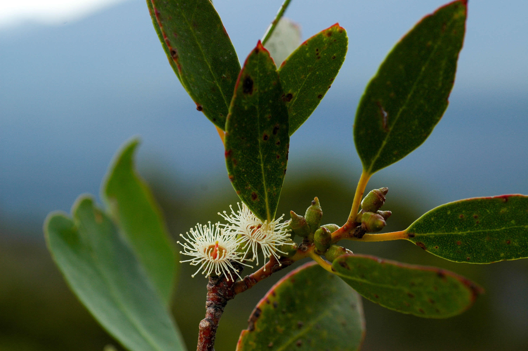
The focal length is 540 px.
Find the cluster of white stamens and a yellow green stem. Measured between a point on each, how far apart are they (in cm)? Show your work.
Cluster of white stamens: pixel (234, 242), depth ≈ 13.2 cm
Yellow green stem: pixel (380, 236), depth ≈ 12.1 cm
Offset across the image ≈ 3.3 cm
Depth offset = 13.2 − 12.1 = 1.1 cm
Distance = √(offset across the image² + depth offset²) = √(3.3² + 1.1²) = 3.5 cm
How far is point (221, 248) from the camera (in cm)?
13.2
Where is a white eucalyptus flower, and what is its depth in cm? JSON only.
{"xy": [212, 249], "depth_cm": 13.2}
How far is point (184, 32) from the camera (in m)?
0.116
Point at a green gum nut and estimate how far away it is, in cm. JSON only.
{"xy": [313, 215], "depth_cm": 12.0}
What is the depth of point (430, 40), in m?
0.099
